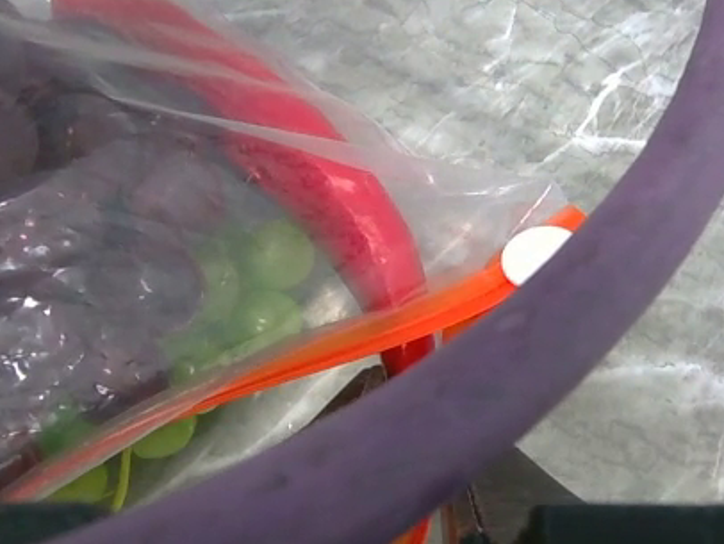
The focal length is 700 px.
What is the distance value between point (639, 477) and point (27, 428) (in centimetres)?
15.6

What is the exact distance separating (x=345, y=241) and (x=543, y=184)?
75 millimetres

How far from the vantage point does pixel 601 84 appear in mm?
215

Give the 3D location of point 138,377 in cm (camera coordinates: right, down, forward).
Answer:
(-5.1, 2.4, 16.5)

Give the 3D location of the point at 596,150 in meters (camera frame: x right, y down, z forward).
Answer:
(0.072, -0.037, 0.210)

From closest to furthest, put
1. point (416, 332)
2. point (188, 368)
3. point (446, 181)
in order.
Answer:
point (416, 332)
point (188, 368)
point (446, 181)

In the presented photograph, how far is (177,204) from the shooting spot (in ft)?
0.570

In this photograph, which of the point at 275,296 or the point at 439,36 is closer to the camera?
the point at 275,296

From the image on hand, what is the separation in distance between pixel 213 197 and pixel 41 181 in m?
0.039

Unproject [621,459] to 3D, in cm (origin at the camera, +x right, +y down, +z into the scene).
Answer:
(7.4, 5.4, 19.2)

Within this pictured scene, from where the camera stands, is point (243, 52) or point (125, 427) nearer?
point (125, 427)

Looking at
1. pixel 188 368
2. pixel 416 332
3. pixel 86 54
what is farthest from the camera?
pixel 86 54

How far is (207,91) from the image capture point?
0.608 feet

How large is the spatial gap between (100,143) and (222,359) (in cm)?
6.0

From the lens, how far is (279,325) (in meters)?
0.168

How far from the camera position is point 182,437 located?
0.614 feet

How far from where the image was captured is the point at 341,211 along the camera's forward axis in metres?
0.166

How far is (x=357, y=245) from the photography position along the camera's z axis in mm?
164

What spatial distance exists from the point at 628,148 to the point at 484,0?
0.065 m

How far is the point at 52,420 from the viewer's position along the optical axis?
15.8 centimetres

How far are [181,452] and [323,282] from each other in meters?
0.063

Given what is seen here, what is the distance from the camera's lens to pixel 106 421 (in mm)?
161

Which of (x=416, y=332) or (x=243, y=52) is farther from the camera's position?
(x=243, y=52)
